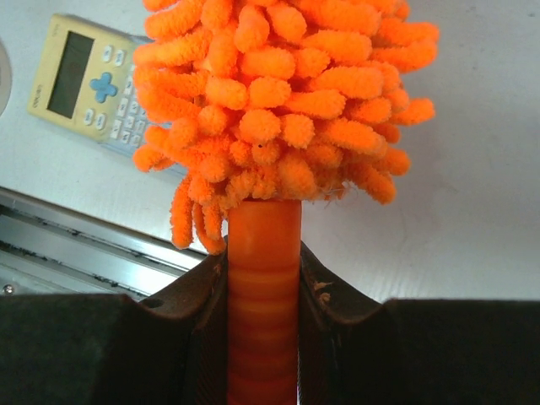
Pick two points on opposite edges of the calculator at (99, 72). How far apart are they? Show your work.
Actual span: about 7.8 cm
Endpoints: (81, 133), (113, 29)
Apparent span = sqrt((113 - 81)^2 + (133 - 29)^2) = 109 px
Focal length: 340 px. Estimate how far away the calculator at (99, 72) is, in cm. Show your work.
Distance from the camera = focal length * actual span / apparent span = 340 * 7.8 / 109 = 24.3 cm
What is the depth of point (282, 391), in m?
0.11
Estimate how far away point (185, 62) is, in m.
0.10
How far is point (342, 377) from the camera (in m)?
0.06
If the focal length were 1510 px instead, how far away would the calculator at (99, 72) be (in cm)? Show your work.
Distance from the camera = focal length * actual span / apparent span = 1510 * 7.8 / 109 = 108.1 cm
